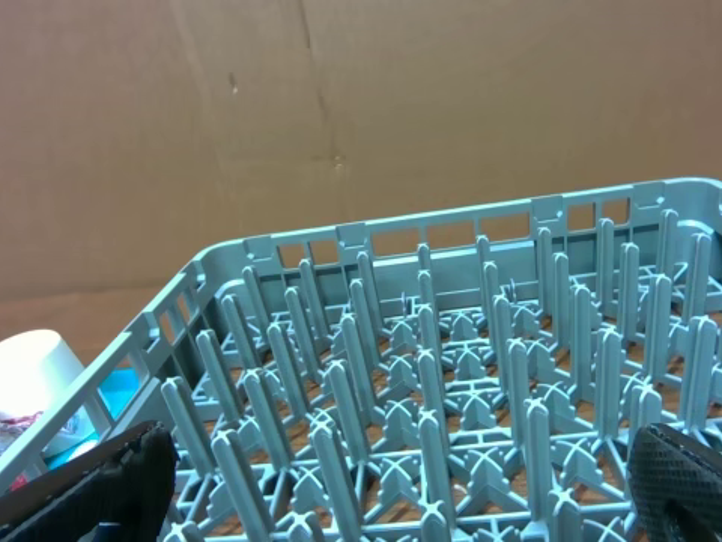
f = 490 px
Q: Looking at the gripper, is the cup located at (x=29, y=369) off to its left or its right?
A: left
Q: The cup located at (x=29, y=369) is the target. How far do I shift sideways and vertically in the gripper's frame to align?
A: left by 28.8 cm, then down by 15.3 cm
